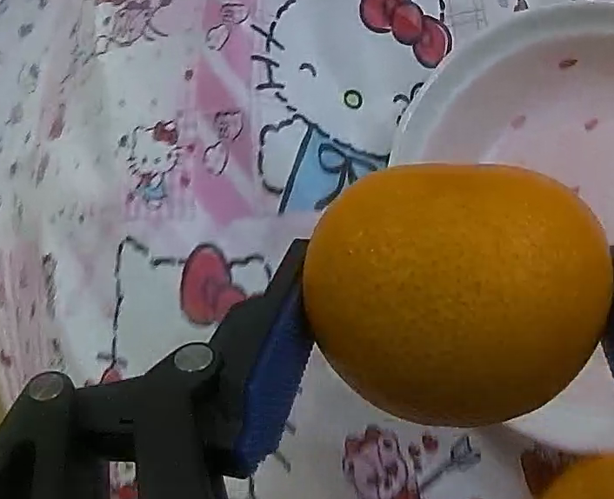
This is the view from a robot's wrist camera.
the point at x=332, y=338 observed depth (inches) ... 3.8
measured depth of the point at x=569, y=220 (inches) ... 3.4
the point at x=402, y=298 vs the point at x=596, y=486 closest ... point at x=402, y=298
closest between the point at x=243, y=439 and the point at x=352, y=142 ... point at x=243, y=439
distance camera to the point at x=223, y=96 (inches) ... 8.9
